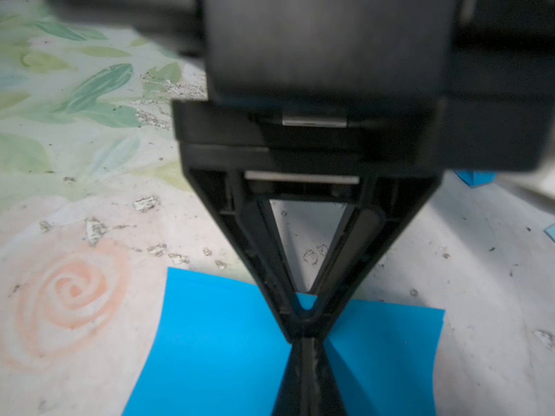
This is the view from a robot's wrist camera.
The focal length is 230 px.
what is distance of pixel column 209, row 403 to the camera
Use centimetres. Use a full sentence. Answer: The distance between the lens and pixel column 209, row 403 is 9 cm.
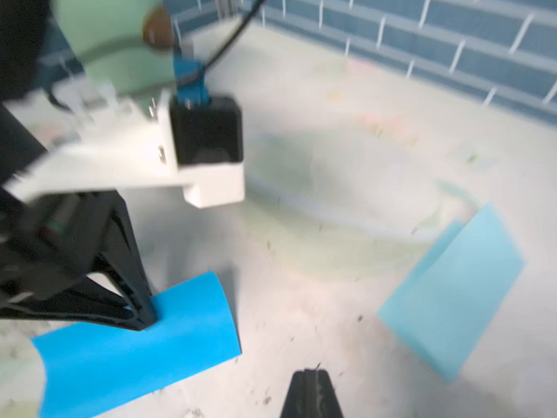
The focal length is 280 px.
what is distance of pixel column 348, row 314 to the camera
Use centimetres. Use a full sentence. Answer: The distance between the lens and pixel column 348, row 314 is 19 cm.
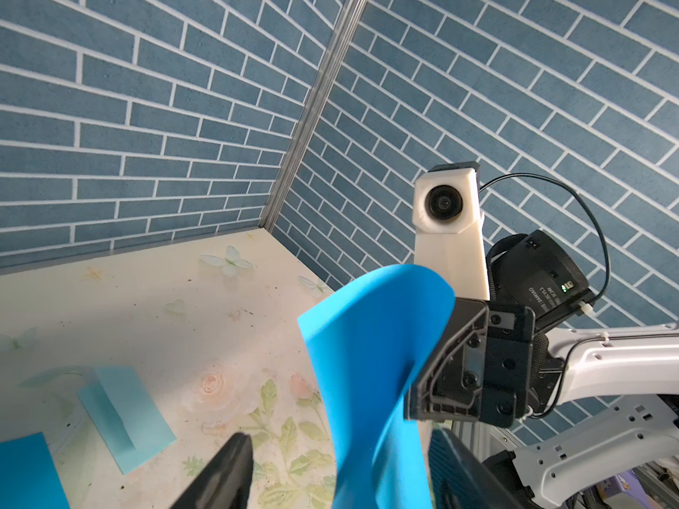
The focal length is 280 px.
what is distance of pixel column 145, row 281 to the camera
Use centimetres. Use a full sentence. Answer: The distance between the lens and pixel column 145, row 281 is 51 cm.
